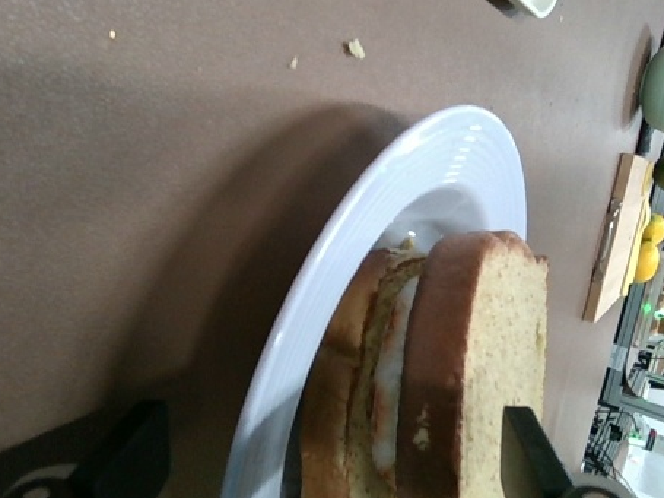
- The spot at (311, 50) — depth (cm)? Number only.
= 16.9
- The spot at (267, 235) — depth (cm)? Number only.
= 17.5
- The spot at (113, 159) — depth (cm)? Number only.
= 12.6
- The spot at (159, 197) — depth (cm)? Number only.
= 13.9
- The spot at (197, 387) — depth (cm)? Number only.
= 16.6
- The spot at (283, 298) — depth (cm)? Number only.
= 18.9
